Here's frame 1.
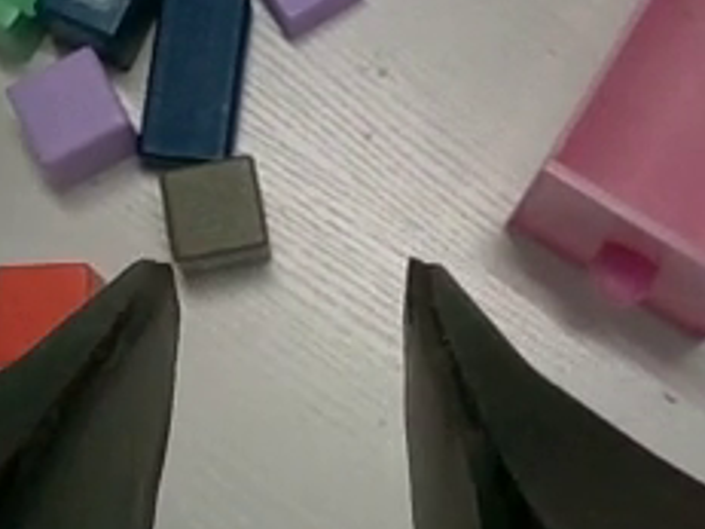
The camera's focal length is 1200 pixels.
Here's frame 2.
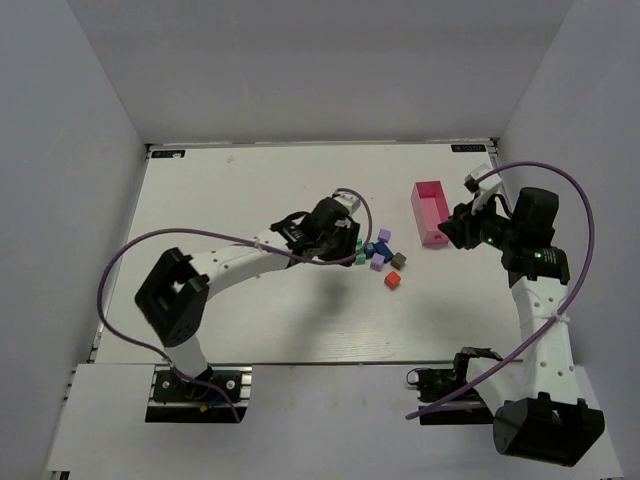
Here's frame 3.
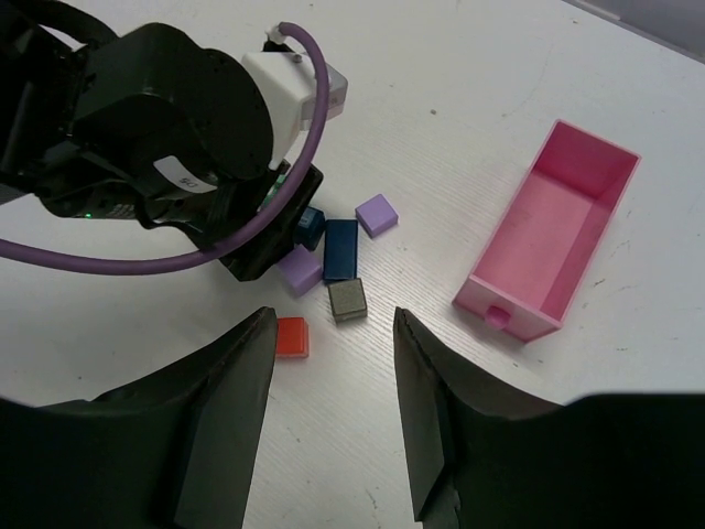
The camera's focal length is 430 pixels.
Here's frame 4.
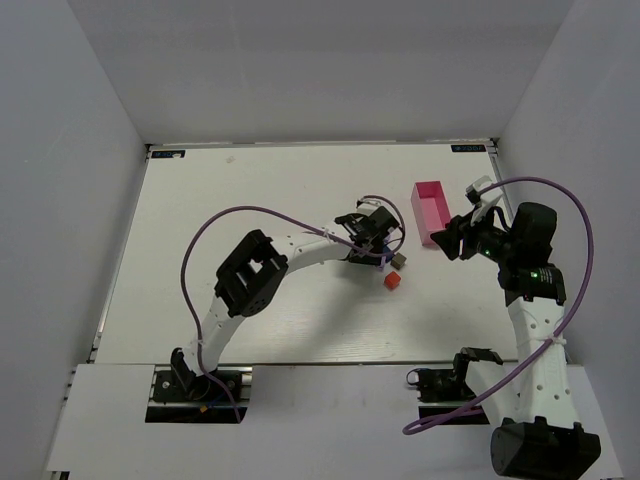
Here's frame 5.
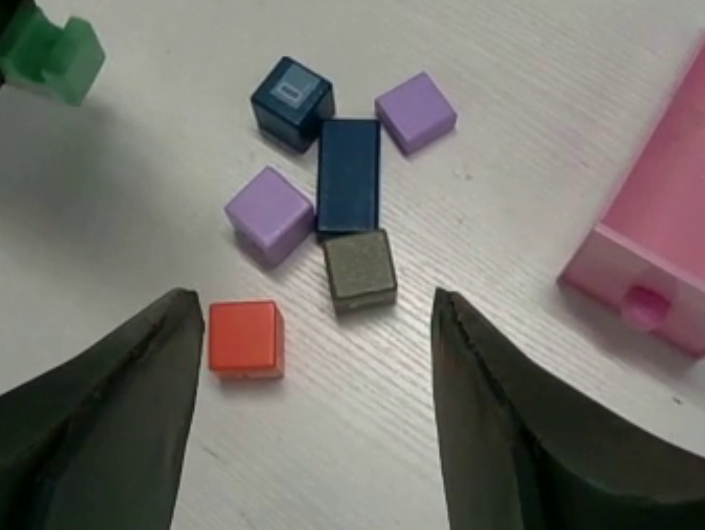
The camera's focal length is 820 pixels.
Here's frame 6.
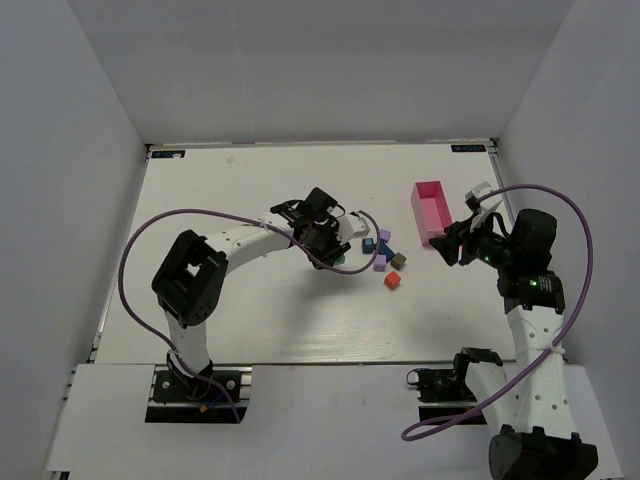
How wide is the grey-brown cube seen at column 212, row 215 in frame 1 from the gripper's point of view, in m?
0.030 m
